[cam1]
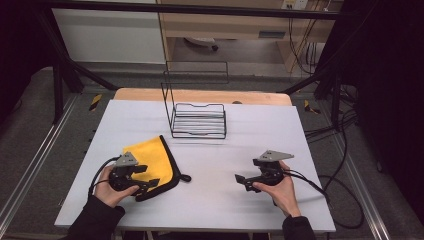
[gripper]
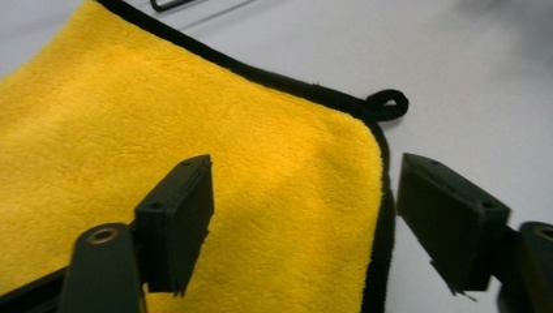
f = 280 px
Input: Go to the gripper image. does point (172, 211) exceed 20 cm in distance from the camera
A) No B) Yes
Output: A
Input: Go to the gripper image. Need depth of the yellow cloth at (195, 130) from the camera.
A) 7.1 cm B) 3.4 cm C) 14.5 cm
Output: C
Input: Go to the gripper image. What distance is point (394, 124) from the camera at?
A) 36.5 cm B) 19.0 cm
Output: B
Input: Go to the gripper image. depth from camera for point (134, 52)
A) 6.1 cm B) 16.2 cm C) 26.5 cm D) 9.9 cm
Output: B
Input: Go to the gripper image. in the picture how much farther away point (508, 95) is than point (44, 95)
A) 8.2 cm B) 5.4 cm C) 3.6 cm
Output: A
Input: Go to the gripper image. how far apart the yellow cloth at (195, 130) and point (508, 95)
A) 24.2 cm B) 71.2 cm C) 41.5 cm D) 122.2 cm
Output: A
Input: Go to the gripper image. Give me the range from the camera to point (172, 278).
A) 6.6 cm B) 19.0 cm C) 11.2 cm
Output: A
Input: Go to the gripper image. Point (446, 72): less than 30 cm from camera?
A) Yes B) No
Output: A
